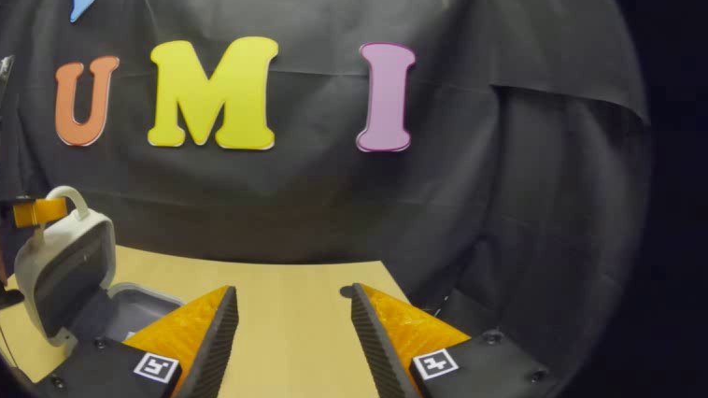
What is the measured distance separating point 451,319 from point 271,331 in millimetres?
816

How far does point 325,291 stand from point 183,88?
714 mm

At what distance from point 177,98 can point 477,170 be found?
91.0cm

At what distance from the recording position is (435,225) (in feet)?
3.11

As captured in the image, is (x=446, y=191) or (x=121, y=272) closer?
(x=121, y=272)

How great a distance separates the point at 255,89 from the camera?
706mm

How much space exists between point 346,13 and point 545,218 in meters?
0.88

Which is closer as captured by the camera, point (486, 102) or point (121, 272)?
point (121, 272)

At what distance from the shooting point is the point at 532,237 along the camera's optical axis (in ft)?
2.82

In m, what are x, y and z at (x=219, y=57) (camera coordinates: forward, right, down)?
(0.663, -0.331, -0.420)

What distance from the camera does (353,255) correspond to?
92.1 cm

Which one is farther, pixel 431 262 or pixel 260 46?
pixel 431 262

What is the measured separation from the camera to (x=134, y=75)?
24.40 inches

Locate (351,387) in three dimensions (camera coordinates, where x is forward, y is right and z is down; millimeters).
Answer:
(460, 19, 387)

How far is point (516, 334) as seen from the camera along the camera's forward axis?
86.1cm

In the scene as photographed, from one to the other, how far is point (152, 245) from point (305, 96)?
678mm

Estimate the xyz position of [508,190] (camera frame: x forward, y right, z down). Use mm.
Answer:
(936, 522, -26)

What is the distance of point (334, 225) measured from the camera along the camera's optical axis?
0.87 meters

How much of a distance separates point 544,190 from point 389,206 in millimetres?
498

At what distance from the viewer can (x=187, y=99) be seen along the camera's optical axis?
674 millimetres

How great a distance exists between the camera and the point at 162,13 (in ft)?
1.91
